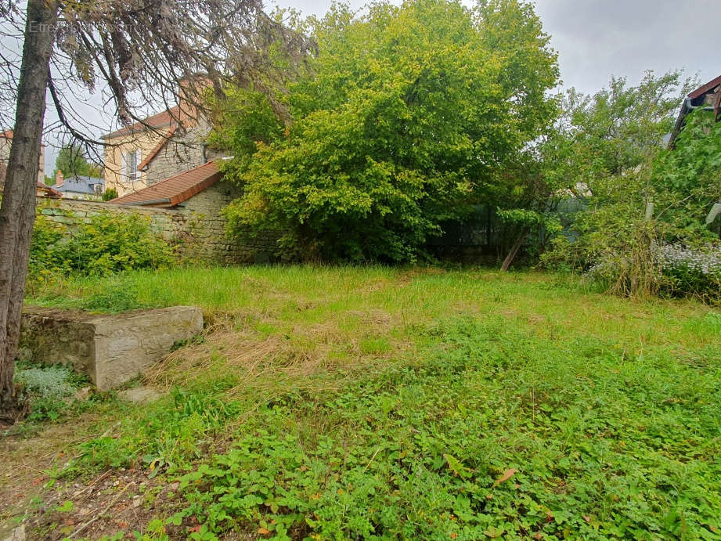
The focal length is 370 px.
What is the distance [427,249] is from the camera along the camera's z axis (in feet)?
44.8

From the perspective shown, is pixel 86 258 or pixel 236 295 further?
pixel 86 258

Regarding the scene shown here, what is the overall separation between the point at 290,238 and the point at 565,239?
6690mm

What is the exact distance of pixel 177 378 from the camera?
10.5ft

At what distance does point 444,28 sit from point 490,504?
36.1 feet

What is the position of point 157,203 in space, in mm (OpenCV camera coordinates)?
(-5575, -1851, 10289)

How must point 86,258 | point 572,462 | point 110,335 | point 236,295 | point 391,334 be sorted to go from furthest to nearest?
point 86,258, point 236,295, point 391,334, point 110,335, point 572,462

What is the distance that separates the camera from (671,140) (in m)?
10.2

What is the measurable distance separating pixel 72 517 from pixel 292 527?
1044mm

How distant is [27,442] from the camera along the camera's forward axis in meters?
2.39

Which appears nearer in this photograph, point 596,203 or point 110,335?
point 110,335

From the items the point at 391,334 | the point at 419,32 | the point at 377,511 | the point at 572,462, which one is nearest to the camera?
the point at 377,511

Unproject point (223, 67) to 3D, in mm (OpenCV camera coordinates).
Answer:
(-1278, -1891, 3490)

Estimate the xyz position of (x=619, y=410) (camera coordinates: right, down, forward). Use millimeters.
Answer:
(1650, 892, 2383)

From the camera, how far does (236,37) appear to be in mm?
3443

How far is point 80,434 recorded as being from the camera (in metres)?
2.45

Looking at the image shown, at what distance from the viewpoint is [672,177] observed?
272 inches

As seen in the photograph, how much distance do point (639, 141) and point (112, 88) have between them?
39.1 ft

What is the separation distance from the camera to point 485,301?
573 centimetres

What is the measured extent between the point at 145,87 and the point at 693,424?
4721 mm

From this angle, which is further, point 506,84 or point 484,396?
point 506,84

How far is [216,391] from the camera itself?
9.52 feet

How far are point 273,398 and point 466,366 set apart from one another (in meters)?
1.60
